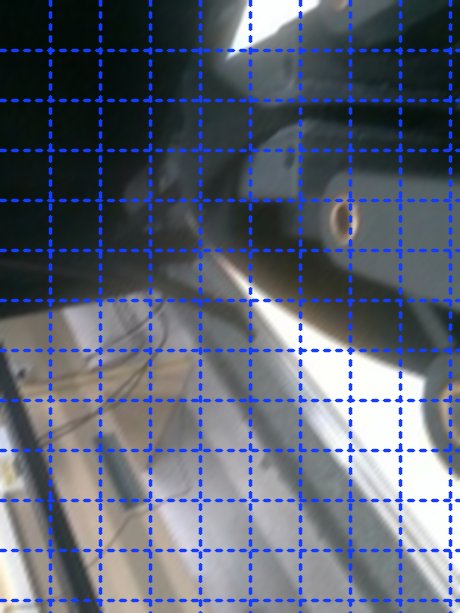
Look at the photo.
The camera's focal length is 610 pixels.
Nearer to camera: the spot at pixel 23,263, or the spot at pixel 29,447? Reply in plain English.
It looks like the spot at pixel 29,447 is nearer.

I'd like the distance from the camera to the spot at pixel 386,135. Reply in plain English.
0.3 feet or so.

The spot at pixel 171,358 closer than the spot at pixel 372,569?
nope

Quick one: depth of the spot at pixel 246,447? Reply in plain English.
6.0 feet, roughly.

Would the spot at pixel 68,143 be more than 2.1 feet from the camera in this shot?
yep

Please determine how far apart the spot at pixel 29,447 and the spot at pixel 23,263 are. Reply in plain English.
I get 1.6 feet.

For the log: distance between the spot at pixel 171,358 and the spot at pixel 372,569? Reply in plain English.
Roughly 2.7 feet in a straight line.

